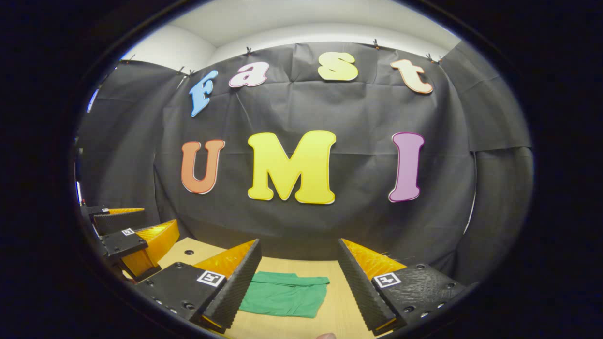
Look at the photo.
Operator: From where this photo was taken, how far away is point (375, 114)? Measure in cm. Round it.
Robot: 57 cm
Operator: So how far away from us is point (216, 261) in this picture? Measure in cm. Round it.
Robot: 9 cm
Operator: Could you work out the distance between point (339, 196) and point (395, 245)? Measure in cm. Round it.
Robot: 42 cm
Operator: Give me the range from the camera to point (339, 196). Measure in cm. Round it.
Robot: 55 cm
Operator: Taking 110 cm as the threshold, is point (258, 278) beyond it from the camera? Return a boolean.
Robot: False
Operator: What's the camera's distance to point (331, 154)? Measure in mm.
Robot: 562 mm
